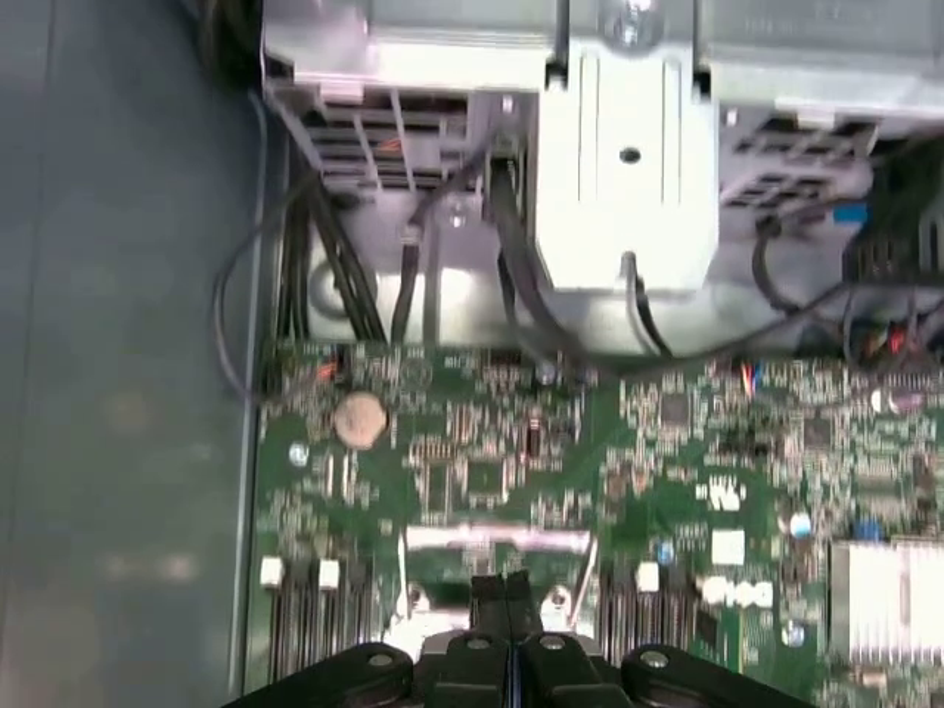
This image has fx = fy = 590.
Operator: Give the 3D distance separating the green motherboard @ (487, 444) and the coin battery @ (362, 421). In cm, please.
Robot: Approx. 4.9 centimetres
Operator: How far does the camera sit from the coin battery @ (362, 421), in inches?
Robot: Approx. 8.7 inches
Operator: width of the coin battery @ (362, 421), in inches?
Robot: Approx. 0.9 inches
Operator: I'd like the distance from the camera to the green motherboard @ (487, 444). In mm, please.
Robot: Approx. 228 millimetres
